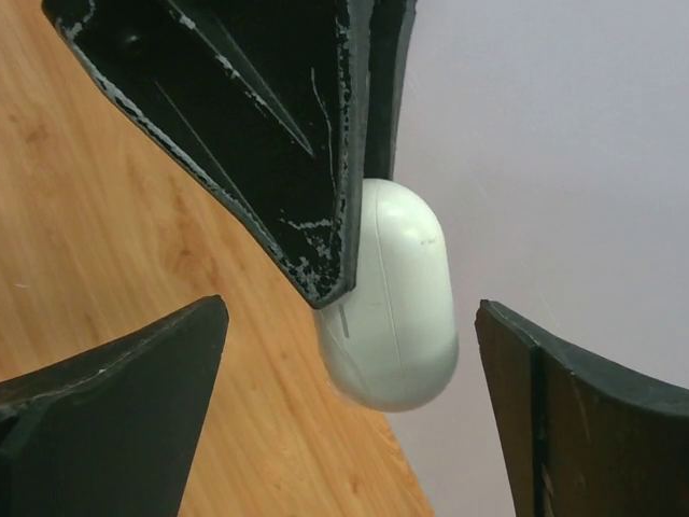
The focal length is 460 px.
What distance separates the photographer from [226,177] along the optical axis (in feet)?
0.362

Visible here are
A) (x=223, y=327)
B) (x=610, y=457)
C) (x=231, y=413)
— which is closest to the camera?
(x=610, y=457)

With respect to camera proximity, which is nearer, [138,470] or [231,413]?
[138,470]

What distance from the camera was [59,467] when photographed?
74mm

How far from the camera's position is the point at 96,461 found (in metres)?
0.084

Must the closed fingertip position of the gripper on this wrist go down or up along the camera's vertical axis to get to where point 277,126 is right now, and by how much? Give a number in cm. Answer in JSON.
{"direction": "up", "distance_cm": 4.6}

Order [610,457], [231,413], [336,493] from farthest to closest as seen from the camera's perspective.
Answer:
1. [336,493]
2. [231,413]
3. [610,457]

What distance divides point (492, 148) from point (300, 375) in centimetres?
29.9

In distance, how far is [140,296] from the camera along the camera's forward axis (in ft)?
1.347

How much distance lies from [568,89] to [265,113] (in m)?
0.362

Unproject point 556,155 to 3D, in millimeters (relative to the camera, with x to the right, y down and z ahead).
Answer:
(185, -90, 392)

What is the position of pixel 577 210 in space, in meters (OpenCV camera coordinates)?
(0.203, -0.042, 0.389)

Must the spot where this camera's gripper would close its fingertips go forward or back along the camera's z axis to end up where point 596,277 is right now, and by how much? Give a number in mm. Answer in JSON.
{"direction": "forward", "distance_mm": 239}

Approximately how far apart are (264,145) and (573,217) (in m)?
0.361

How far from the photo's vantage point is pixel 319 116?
0.329 ft

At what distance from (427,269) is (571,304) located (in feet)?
1.138

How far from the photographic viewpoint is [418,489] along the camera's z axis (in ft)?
1.731

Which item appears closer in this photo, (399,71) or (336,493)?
(399,71)

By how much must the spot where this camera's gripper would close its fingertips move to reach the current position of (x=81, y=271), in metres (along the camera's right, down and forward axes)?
(-0.216, -0.006, 0.236)

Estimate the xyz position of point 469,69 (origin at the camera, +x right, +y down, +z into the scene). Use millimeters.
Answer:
(118, -177, 424)

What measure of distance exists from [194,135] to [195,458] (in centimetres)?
34.0

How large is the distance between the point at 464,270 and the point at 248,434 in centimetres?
25.6

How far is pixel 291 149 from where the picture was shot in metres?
0.104

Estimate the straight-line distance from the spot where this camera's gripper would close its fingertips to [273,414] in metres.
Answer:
0.332

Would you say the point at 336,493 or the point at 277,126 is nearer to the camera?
the point at 277,126

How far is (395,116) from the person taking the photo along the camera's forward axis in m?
0.128

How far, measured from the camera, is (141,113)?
4.09 inches
